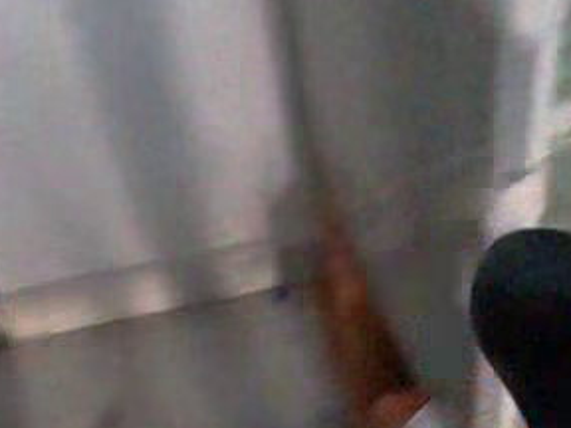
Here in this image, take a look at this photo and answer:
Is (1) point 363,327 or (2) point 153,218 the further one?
(2) point 153,218

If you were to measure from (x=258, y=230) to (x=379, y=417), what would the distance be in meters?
0.347

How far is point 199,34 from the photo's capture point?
33.77 inches

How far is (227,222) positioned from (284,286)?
149mm

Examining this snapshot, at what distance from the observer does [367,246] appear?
0.812 metres

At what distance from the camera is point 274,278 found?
43.88 inches

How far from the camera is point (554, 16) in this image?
377 millimetres

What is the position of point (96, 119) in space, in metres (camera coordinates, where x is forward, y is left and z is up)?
(0.899, 0.215, 0.106)

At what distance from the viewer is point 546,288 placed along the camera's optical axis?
9.0 centimetres

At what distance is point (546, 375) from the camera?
0.091 metres

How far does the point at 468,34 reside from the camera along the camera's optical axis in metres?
0.423

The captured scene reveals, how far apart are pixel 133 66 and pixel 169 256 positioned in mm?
289

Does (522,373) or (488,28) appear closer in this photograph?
(522,373)

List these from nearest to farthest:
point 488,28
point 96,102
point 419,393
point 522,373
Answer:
point 522,373
point 488,28
point 419,393
point 96,102

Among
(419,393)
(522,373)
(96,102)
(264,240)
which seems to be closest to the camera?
(522,373)

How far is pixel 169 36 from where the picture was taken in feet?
2.798

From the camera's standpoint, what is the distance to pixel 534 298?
9.1 cm

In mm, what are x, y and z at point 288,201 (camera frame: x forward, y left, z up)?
(1027, -1, 16)

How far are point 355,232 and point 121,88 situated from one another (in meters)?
0.298

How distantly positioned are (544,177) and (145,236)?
65.6cm

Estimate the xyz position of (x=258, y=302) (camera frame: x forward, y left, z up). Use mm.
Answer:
(1110, 39, -120)

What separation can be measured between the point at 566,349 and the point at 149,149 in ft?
2.875

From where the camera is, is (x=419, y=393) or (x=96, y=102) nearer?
(x=419, y=393)
